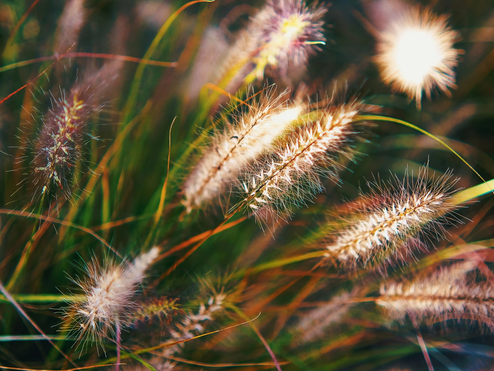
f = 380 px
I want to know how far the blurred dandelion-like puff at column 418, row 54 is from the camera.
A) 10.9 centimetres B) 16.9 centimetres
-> B
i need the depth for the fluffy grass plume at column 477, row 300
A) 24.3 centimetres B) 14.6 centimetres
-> B
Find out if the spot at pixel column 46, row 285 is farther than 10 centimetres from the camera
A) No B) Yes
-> B
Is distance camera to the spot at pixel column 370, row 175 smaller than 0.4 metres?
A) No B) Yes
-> B
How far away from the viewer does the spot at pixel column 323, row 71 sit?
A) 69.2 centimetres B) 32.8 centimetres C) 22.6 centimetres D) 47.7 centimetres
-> C
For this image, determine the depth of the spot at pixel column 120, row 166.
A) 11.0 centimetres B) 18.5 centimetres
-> B
